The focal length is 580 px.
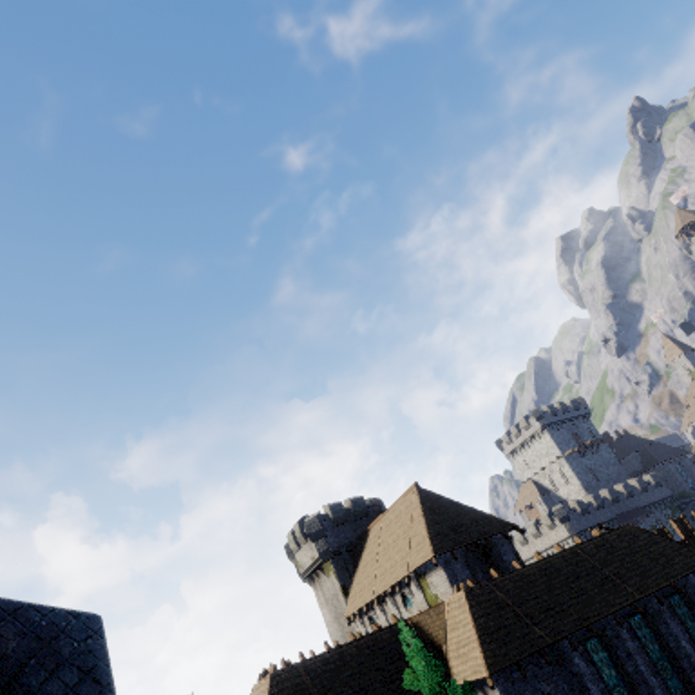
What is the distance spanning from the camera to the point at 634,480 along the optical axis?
80.1 m

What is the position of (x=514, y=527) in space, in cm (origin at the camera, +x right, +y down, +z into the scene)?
(1087, 1194, 3844)

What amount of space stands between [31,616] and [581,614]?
86.5ft

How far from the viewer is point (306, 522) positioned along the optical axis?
49.6 m

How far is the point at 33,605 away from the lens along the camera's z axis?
5.45 meters

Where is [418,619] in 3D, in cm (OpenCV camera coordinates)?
(335, 1315, 2782)

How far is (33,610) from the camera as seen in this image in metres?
5.42

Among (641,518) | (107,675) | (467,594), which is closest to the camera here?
(107,675)

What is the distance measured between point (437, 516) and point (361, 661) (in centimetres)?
1439

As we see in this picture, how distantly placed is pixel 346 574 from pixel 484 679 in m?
25.9

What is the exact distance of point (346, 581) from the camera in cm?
4796

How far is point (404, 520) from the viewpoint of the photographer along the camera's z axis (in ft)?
136

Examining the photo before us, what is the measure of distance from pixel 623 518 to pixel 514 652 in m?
59.2

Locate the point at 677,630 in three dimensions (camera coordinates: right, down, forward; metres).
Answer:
(15.06, 13.08, 27.20)

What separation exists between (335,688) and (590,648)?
11.2 meters

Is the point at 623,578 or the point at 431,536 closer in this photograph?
the point at 623,578

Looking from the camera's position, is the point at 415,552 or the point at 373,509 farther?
the point at 373,509

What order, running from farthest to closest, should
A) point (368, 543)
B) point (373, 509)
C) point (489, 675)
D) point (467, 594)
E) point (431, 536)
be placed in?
1. point (373, 509)
2. point (368, 543)
3. point (431, 536)
4. point (467, 594)
5. point (489, 675)

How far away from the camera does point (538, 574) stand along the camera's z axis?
92.5ft

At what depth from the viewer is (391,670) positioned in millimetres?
25285

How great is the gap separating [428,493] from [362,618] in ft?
39.8

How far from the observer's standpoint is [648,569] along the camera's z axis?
96.3 feet

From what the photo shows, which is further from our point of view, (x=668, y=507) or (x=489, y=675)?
(x=668, y=507)
